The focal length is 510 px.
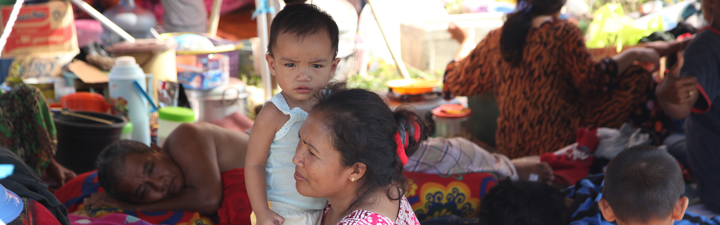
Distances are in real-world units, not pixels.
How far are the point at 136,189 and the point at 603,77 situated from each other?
273 centimetres

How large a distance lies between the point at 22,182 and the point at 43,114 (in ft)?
3.72

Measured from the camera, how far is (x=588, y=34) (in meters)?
4.90

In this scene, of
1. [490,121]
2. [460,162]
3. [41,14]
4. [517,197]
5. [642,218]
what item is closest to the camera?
[642,218]

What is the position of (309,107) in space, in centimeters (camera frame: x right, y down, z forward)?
(-15, -2, 153)

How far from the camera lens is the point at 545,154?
9.86 ft

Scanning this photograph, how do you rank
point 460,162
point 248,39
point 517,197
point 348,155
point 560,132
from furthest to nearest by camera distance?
point 248,39
point 560,132
point 460,162
point 517,197
point 348,155

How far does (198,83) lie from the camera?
3.67 m

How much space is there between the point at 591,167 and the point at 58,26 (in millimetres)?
5120

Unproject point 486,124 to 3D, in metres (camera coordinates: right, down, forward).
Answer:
(1.03, 0.10, 4.12)

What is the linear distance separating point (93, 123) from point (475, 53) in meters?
2.51

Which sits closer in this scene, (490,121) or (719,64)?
(719,64)

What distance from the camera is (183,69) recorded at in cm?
391

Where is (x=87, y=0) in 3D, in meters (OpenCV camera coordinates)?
(-3.89, -1.61, 7.26)

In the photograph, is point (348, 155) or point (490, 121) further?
point (490, 121)

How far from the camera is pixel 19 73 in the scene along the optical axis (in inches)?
177

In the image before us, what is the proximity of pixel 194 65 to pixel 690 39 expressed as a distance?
368 centimetres

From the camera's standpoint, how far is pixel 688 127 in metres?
2.42

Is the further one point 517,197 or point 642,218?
point 517,197

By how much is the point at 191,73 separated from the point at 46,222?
2433mm

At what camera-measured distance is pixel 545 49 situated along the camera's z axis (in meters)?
3.07

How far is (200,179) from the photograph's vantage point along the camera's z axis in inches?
92.6

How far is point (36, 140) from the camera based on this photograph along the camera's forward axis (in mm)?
2508
